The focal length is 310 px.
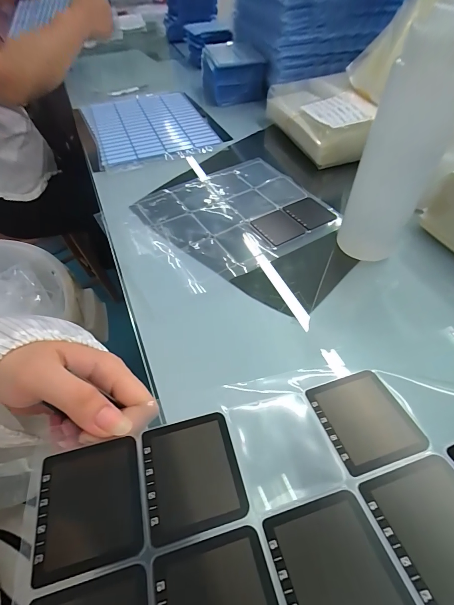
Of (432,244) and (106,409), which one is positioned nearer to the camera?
(106,409)

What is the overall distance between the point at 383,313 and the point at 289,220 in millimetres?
200

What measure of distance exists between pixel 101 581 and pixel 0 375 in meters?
0.118

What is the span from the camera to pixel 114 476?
169mm

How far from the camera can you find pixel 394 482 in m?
0.161

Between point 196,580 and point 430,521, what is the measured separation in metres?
0.112

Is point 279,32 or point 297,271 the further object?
point 279,32

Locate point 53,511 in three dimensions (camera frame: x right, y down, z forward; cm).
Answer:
(-8.7, 10.5, 15.6)

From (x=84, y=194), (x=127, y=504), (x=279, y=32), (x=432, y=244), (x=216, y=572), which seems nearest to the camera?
(x=216, y=572)

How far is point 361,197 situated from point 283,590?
32.1cm

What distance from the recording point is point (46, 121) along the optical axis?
3.481 feet

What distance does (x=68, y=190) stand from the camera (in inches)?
33.00

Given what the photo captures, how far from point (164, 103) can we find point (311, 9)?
30.2 centimetres

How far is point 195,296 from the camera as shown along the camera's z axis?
1.090 ft

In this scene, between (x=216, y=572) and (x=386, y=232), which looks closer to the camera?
(x=216, y=572)

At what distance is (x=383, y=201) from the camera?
315mm

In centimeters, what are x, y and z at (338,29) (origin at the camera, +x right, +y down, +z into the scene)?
(18.9, -46.4, 52.7)

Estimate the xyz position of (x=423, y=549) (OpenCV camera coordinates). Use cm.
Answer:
(8.8, 11.1, 13.9)

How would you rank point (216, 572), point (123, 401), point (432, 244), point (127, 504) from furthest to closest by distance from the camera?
point (432, 244) > point (123, 401) > point (127, 504) > point (216, 572)

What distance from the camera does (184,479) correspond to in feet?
0.548

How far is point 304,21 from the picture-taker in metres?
0.502

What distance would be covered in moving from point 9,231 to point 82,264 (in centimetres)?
38.1

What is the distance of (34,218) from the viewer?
826mm
